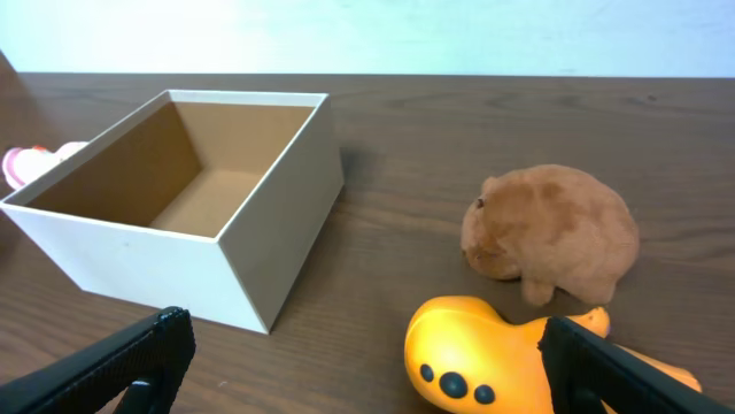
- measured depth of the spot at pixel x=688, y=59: 486 millimetres
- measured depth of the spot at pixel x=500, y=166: 394 millimetres
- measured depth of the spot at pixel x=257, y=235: 246 millimetres
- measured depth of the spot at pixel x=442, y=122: 474 millimetres
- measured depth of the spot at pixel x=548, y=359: 93 millimetres
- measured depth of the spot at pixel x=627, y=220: 231 millimetres
